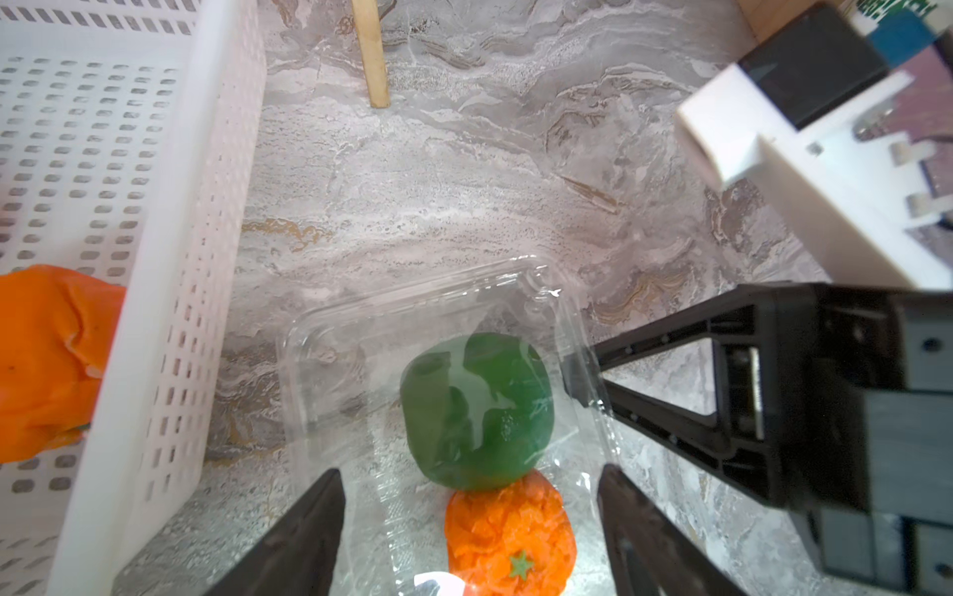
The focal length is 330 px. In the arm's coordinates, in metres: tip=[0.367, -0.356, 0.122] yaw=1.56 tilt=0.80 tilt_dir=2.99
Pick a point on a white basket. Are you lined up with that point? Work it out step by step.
White basket: at (170, 309)
Going straight down, the gripper lands at: (458, 461)
Error right in the image ≈ -0.096 m
Error up in the image ≈ 0.046 m
Image right, in the arm's axes = (cos(yaw), sin(yaw)) = (cos(1.56), sin(1.56)) = (0.011, 1.000)
Image up, in the arm's axes = (-sin(yaw), cos(yaw)) = (-1.000, 0.011)
Move = error right · image right + error up · image up = -0.096 · (0.011, 1.000) + 0.046 · (-1.000, 0.011) = (-0.047, -0.095) m
New position = tip + move = (0.367, -0.356) + (-0.047, -0.095) = (0.320, -0.451) m
Length of the move = √((-0.047)² + (-0.095)²) = 0.106 m
Lined up (within 0.02 m)? 0.106 ≥ 0.02, so no
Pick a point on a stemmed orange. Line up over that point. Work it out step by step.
Stemmed orange: at (511, 531)
Going straight down, the gripper lands at: (458, 461)
Error right in the image ≈ 0.022 m
Error up in the image ≈ -0.026 m
Image right, in the arm's axes = (cos(yaw), sin(yaw)) = (cos(1.56), sin(1.56)) = (0.011, 1.000)
Image up, in the arm's axes = (-sin(yaw), cos(yaw)) = (-1.000, 0.011)
Move = error right · image right + error up · image up = 0.022 · (0.011, 1.000) + (-0.026) · (-1.000, 0.011) = (0.026, 0.022) m
New position = tip + move = (0.367, -0.356) + (0.026, 0.022) = (0.393, -0.334) m
Length of the move = √(0.026² + 0.022²) = 0.034 m
Lined up before the move (within 0.02 m)? 0.034 ≥ 0.02, so no
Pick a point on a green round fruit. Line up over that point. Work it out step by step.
Green round fruit: at (476, 412)
Going straight down, the gripper lands at: (458, 461)
Error right in the image ≈ 0.007 m
Error up in the image ≈ 0.017 m
Image right, in the arm's axes = (cos(yaw), sin(yaw)) = (cos(1.56), sin(1.56)) = (0.011, 1.000)
Image up, in the arm's axes = (-sin(yaw), cos(yaw)) = (-1.000, 0.011)
Move = error right · image right + error up · image up = 0.007 · (0.011, 1.000) + 0.017 · (-1.000, 0.011) = (-0.017, 0.007) m
New position = tip + move = (0.367, -0.356) + (-0.017, 0.007) = (0.350, -0.349) m
Length of the move = √((-0.017)² + 0.007²) = 0.018 m
Lined up before the move (within 0.02 m)? 0.018 < 0.02, so yes
